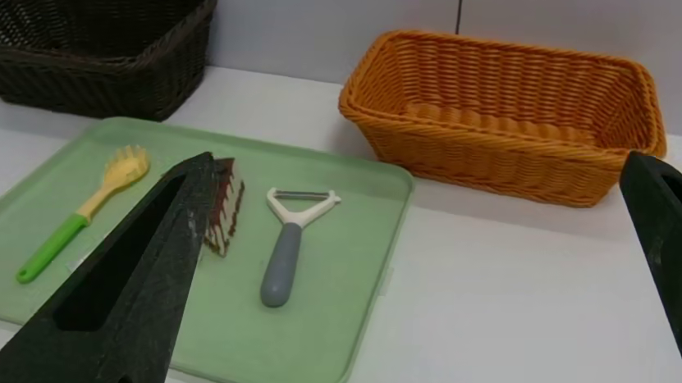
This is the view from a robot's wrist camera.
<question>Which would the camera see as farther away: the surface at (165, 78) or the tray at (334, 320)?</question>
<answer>surface at (165, 78)</answer>
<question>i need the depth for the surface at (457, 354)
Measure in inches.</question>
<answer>15.3</answer>
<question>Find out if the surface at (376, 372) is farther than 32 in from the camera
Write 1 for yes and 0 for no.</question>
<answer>0</answer>
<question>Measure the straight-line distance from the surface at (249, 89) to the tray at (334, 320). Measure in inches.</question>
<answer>14.9</answer>
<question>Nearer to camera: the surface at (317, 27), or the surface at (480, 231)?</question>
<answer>surface at (480, 231)</answer>
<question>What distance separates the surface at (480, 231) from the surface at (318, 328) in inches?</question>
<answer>6.9</answer>
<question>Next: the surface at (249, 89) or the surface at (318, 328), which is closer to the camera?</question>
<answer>surface at (318, 328)</answer>
